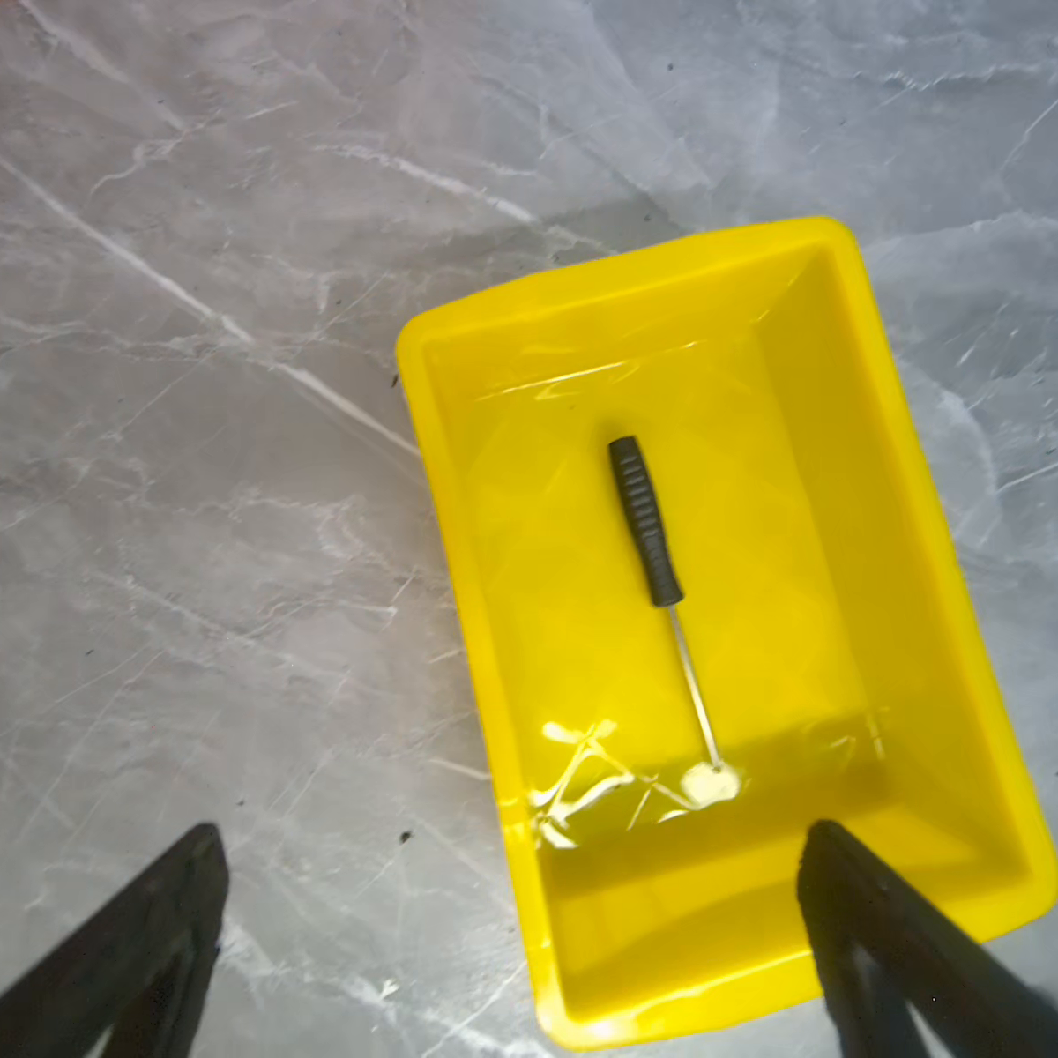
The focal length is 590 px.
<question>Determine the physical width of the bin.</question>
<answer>17.5 cm.</answer>
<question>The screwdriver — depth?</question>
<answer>26.5 cm.</answer>
